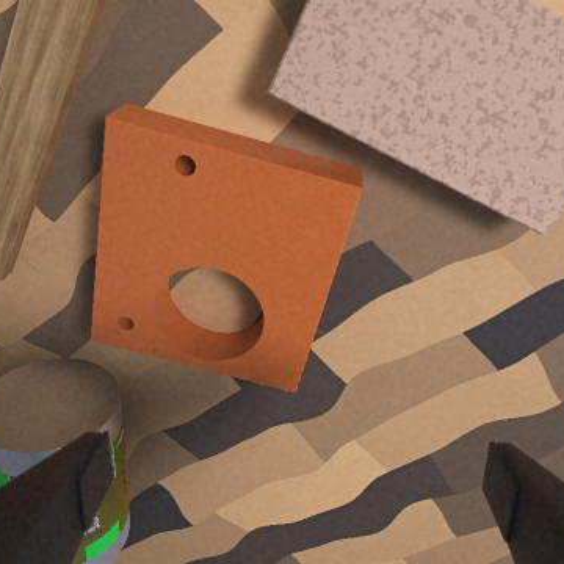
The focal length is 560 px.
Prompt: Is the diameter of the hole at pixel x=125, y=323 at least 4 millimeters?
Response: yes

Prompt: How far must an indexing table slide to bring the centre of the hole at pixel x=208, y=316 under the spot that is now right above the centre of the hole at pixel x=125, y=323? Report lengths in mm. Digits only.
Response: 35

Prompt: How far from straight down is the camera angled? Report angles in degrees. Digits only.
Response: 31

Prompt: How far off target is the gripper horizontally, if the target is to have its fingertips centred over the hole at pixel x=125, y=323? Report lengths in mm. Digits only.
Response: 84

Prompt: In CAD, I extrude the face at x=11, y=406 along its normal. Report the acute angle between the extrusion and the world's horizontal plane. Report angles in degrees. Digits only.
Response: 0

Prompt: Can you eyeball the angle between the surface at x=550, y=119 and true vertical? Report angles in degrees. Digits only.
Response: 90

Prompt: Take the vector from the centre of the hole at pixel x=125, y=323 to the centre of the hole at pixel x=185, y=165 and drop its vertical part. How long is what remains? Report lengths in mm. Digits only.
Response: 74

